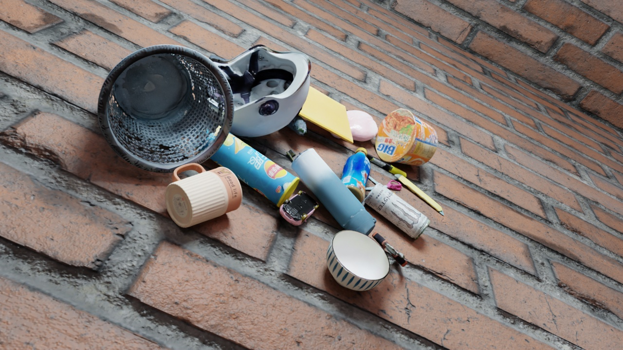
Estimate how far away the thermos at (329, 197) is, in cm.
93.3
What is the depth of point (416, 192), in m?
1.16
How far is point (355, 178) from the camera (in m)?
1.03
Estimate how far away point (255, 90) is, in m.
0.94
